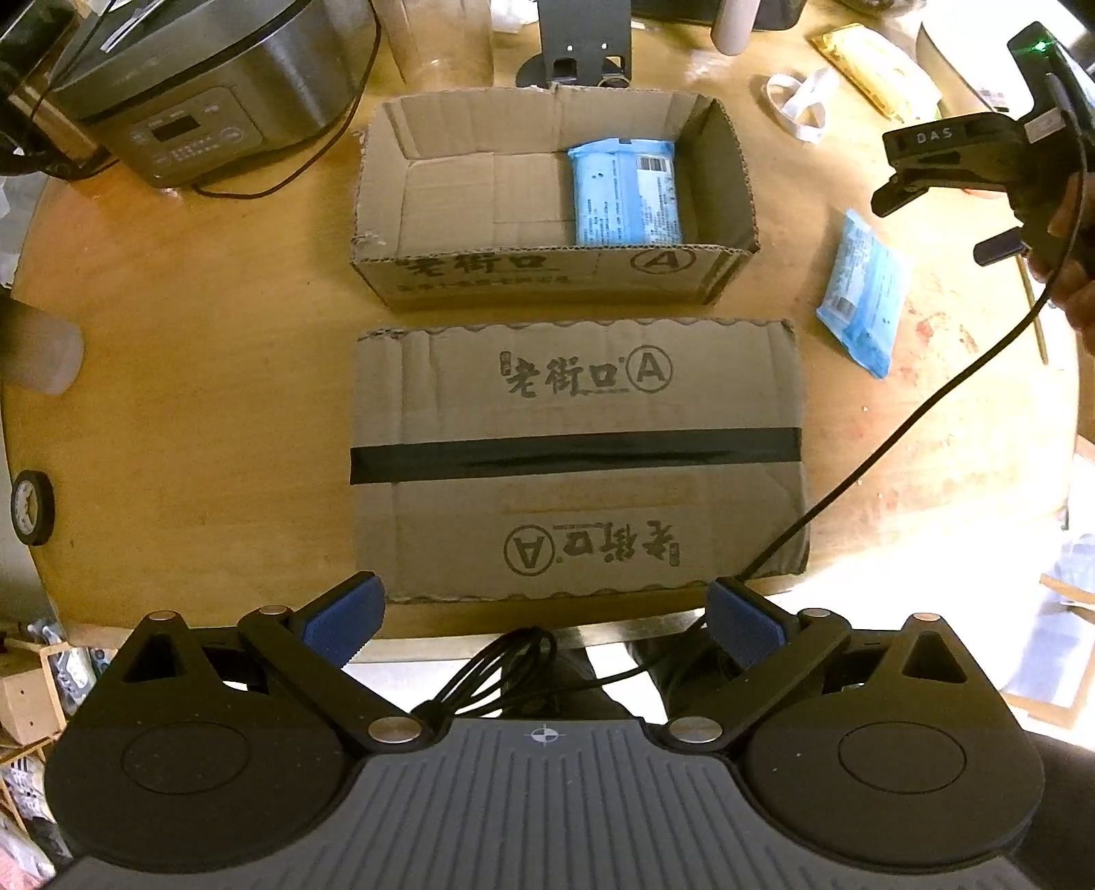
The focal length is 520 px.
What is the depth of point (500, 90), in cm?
23.8
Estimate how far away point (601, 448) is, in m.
0.24
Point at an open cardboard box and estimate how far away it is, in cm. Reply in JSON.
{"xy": [384, 206], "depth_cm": 27.1}
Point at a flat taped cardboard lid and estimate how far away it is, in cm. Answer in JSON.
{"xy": [575, 459], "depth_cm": 23.5}
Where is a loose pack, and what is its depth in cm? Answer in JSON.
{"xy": [866, 295], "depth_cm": 30.5}
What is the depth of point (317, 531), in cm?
30.9
